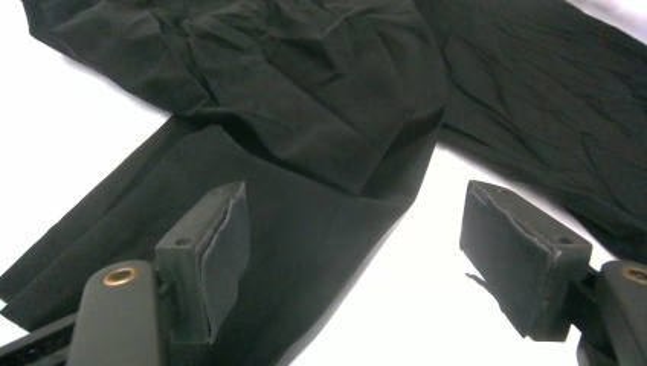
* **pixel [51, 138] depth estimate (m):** 0.164
